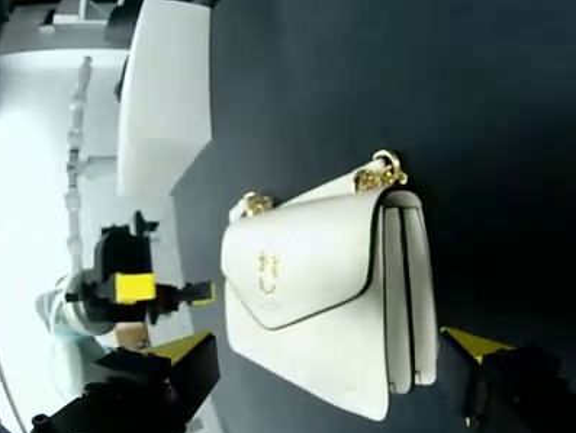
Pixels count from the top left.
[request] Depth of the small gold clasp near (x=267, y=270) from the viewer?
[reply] 22.4 cm
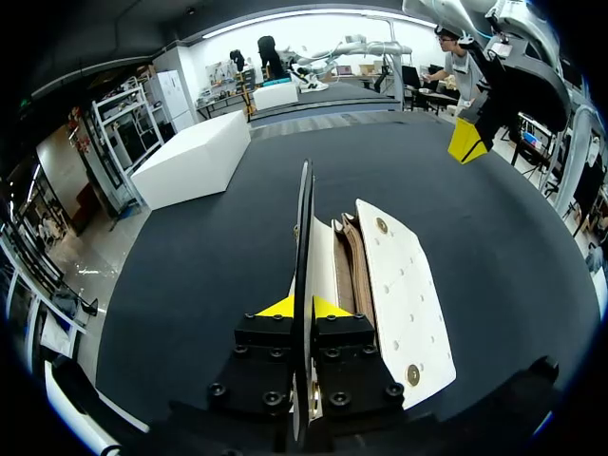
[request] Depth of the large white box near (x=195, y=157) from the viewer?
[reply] 43.6 cm
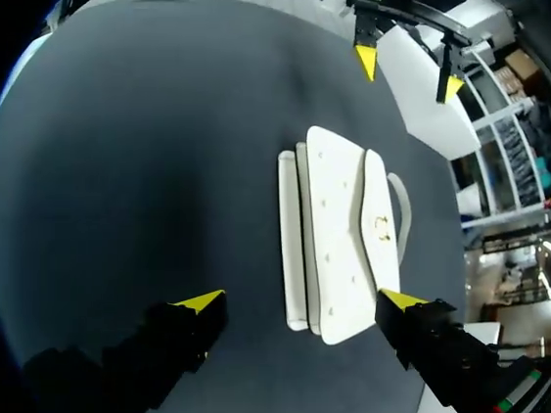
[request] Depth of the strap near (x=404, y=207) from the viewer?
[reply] 31.0 cm
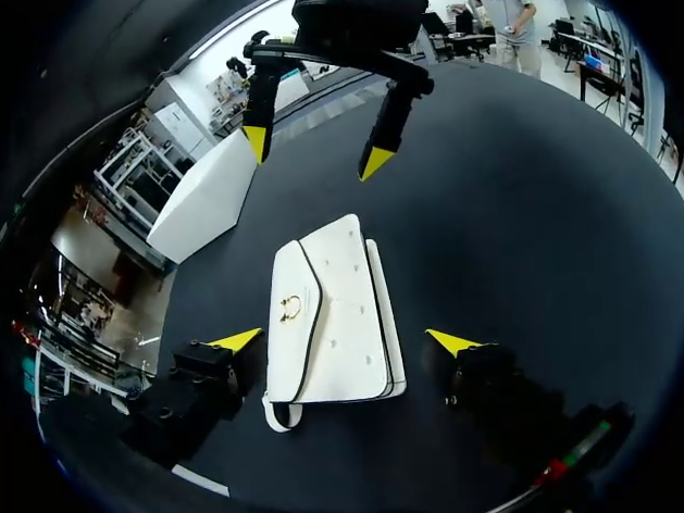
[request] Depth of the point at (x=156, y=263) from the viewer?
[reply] 250.7 cm
